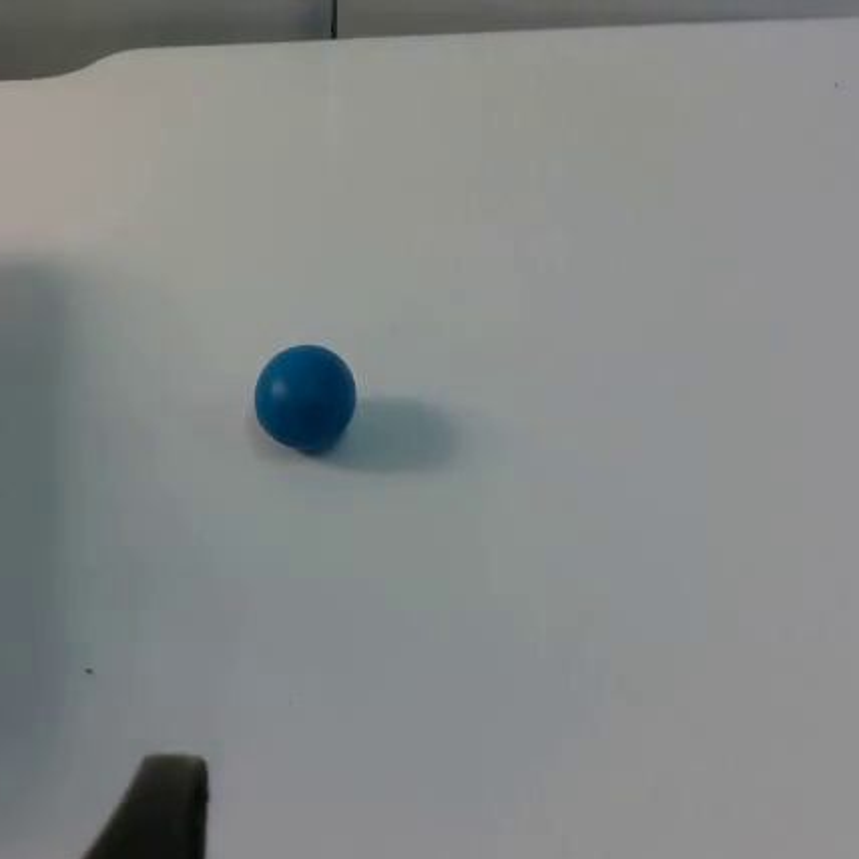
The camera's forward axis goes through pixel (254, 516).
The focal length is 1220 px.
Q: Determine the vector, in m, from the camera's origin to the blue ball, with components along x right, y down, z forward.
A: 0.020, -0.048, 0.502
